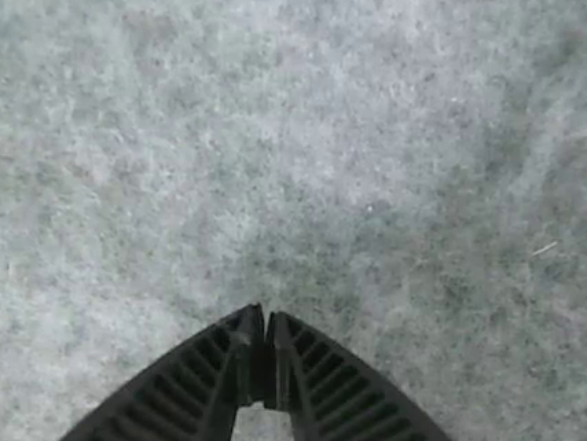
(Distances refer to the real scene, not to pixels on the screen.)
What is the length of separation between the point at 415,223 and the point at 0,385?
0.091 m

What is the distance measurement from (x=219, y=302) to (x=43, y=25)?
0.067 m

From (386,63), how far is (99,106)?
0.059m

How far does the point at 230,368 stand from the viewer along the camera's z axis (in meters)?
0.107

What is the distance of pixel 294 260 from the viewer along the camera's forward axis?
0.421 feet

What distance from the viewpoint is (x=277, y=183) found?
12.8cm

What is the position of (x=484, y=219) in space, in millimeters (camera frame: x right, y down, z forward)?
(39, 0, 128)

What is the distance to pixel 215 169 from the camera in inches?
5.03

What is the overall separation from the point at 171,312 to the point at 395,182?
0.175ft

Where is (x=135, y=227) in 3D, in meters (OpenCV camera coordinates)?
(-0.032, 0.001, 0.128)

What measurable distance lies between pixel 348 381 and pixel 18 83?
8.8 centimetres

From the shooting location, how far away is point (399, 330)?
5.06 inches

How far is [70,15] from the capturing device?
12.7 centimetres

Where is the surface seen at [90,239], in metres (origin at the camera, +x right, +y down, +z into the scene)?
(-0.042, 0.004, 0.128)

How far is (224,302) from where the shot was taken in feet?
0.420

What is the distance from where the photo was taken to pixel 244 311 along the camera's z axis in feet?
0.410

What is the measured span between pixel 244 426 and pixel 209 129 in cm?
6.1

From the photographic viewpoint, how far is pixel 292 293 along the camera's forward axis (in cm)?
12.8
